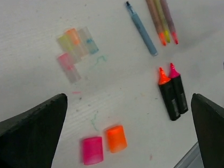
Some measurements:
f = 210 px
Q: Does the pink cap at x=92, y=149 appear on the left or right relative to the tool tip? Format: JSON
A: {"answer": "left"}
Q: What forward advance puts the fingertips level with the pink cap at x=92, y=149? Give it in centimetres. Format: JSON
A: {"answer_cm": 1.4}
